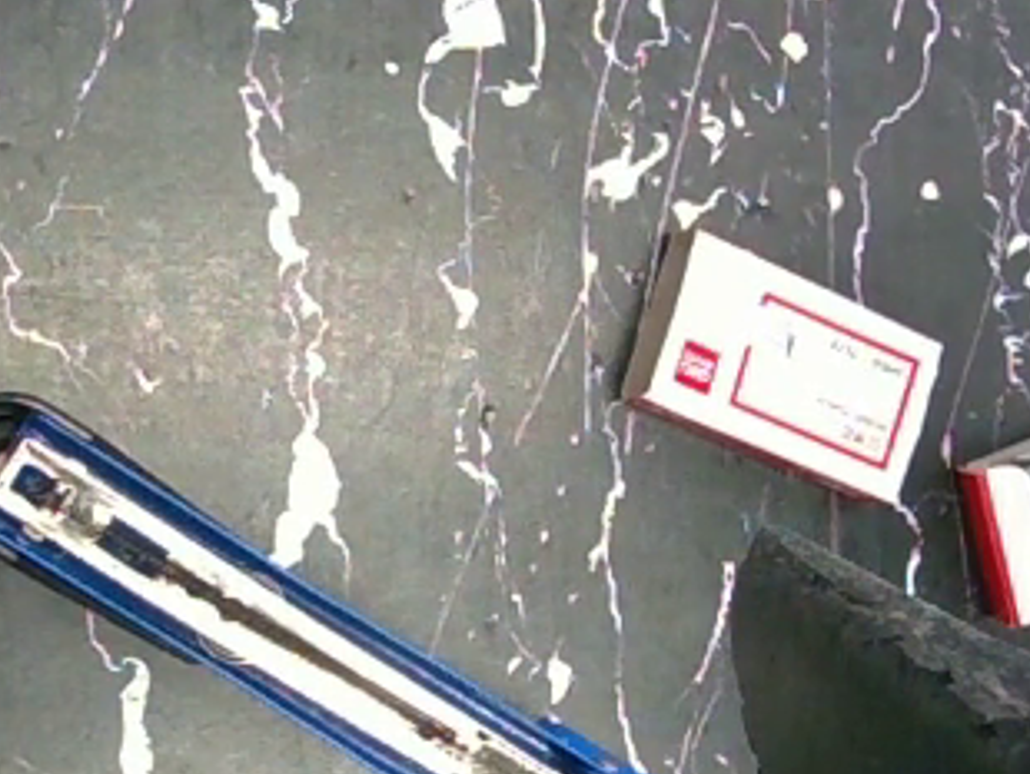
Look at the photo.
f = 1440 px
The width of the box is 1.5 in.
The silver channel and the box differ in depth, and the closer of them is the silver channel.
